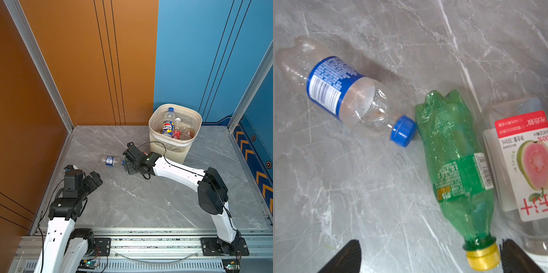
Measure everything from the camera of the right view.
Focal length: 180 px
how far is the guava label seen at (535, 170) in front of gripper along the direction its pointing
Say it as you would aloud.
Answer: seventy-four millimetres
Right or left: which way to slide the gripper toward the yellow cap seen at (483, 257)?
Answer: right
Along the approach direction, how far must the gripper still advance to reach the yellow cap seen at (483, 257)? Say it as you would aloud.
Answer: thirty-four millimetres
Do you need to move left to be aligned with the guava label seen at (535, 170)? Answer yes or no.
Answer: no
